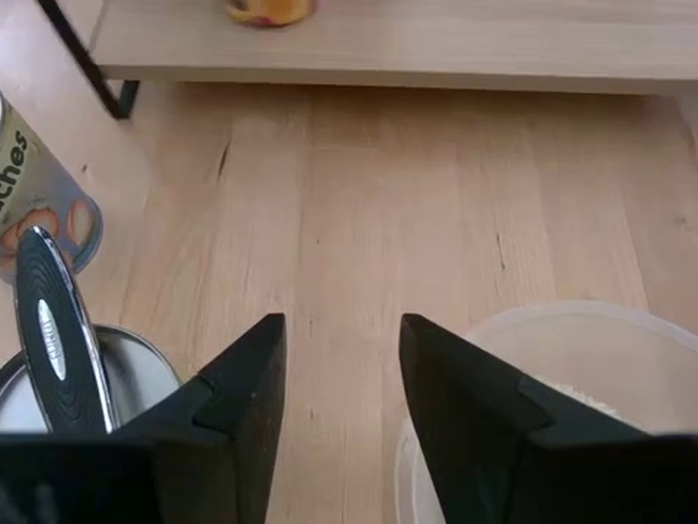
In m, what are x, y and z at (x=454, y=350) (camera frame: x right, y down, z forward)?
(0.019, 0.016, 0.087)

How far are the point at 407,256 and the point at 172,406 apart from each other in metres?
0.214

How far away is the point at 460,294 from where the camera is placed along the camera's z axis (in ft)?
0.851

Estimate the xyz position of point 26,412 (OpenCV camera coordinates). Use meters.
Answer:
(-0.091, 0.043, 0.124)

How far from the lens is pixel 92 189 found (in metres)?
0.275

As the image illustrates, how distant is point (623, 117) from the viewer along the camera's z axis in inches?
12.35

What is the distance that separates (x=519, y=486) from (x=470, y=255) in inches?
8.45

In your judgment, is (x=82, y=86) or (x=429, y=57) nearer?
(x=429, y=57)

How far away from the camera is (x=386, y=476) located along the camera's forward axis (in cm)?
22.1

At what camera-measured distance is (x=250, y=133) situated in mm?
297

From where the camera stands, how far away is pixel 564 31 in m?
0.282

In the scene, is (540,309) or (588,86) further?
(588,86)

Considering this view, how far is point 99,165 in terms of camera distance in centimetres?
28.2

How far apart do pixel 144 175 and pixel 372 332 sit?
16.9 centimetres

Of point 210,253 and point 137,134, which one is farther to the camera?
point 137,134

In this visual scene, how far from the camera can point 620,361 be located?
221mm

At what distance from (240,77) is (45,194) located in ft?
0.410

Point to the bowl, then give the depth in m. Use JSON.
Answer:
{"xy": [596, 380], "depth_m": 0.227}
